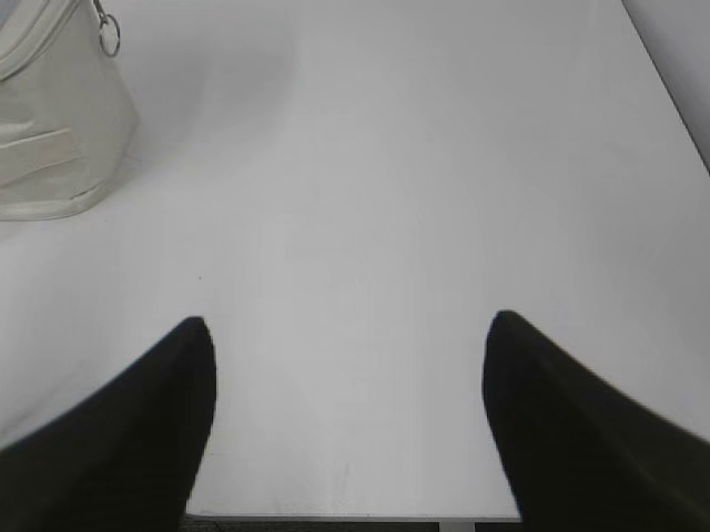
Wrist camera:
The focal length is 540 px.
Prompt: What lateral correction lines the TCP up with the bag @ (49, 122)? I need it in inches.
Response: About 7.6 in to the left.

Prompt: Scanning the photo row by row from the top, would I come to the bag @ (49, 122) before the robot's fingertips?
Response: Yes.

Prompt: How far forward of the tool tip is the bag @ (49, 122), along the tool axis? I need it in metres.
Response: It's 0.268 m.

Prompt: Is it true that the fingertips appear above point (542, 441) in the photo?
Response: Yes.

